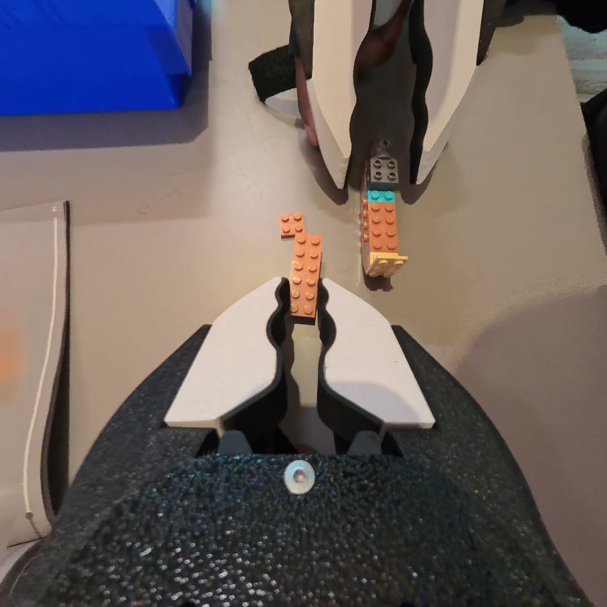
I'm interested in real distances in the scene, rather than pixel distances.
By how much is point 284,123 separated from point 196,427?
0.21 metres

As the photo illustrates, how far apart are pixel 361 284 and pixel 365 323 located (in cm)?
6.9

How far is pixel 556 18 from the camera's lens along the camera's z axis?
0.22 meters

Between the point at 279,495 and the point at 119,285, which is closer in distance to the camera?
the point at 279,495

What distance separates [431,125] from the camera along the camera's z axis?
0.448 feet

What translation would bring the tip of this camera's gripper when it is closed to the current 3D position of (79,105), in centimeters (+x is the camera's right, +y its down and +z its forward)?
(-15.6, -12.7, 3.6)

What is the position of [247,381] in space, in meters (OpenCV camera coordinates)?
(-0.016, 0.022, 0.072)

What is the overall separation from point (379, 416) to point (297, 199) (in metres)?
0.15

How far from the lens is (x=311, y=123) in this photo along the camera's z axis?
0.540 feet

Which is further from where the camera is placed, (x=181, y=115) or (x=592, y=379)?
(x=181, y=115)

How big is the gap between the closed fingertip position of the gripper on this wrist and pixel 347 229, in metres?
0.05

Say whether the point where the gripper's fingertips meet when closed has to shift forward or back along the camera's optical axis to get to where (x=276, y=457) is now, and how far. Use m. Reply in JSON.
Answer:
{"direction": "back", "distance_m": 0.090}

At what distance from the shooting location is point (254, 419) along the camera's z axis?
6.8cm

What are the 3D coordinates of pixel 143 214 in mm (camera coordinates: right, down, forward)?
(-106, -59, 168)

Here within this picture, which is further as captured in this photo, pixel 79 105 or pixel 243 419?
pixel 79 105

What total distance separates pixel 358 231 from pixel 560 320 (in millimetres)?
135

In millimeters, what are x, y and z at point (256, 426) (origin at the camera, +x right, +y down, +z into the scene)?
(-13, 34, 70)

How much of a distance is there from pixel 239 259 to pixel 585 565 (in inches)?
9.51

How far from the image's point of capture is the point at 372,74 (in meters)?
0.20

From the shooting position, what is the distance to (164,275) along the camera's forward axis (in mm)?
158

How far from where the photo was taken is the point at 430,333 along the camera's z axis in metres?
0.15

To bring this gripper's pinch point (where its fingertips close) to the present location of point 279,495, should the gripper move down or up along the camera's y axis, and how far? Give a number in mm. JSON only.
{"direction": "down", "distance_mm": 46}

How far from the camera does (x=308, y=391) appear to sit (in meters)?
0.14

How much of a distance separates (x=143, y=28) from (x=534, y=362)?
0.29 m

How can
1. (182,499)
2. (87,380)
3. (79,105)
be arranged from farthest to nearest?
1. (79,105)
2. (87,380)
3. (182,499)

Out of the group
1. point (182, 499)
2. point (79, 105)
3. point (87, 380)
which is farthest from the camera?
point (79, 105)

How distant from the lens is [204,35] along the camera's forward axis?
0.21 meters
